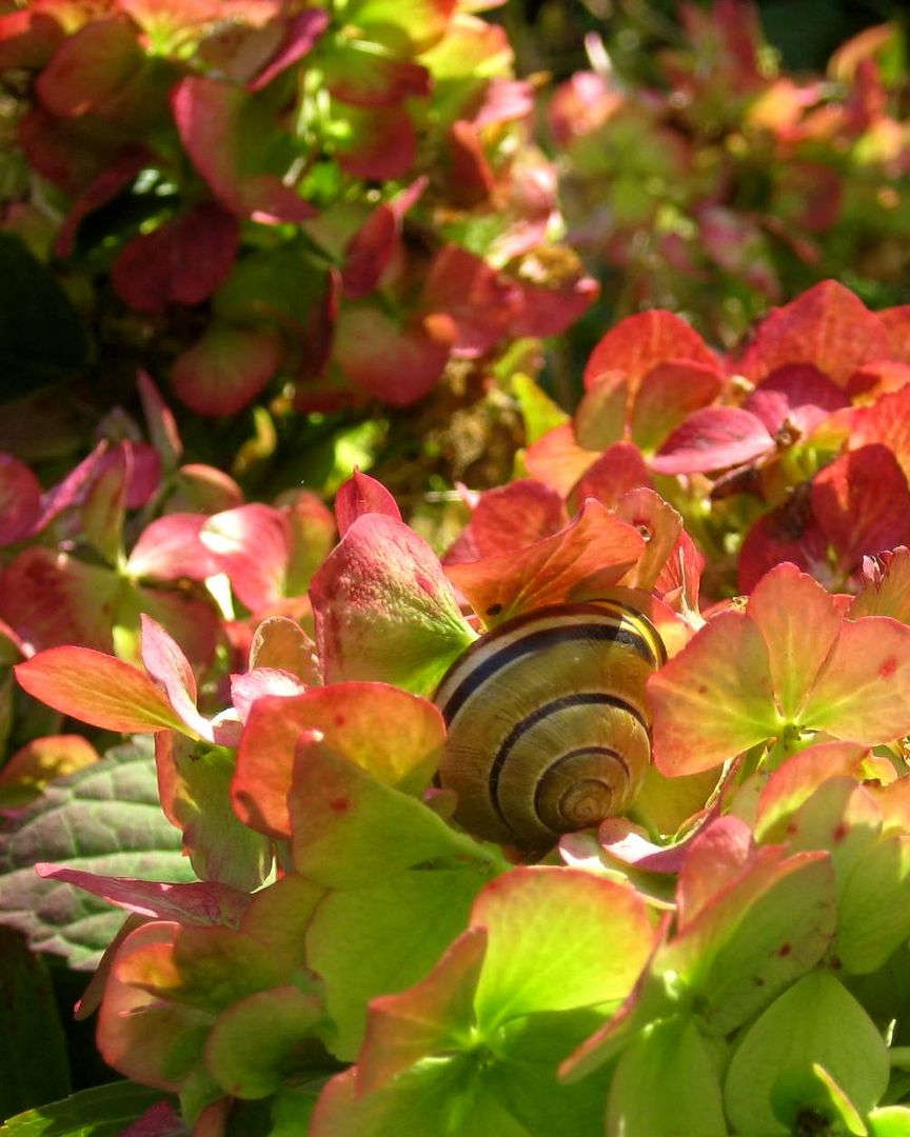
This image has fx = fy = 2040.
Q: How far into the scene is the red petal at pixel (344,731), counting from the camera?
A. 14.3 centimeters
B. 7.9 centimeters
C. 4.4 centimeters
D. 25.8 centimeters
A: A. 14.3 centimeters
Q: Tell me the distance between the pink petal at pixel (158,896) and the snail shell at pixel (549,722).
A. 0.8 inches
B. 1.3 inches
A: B. 1.3 inches
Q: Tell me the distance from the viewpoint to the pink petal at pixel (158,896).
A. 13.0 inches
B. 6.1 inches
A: B. 6.1 inches
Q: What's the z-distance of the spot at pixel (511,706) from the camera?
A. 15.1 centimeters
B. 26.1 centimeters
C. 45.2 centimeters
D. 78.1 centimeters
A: A. 15.1 centimeters
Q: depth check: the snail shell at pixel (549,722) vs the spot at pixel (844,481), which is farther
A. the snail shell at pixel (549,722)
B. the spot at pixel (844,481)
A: B. the spot at pixel (844,481)
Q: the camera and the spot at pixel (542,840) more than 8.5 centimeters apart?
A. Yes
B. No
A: A. Yes
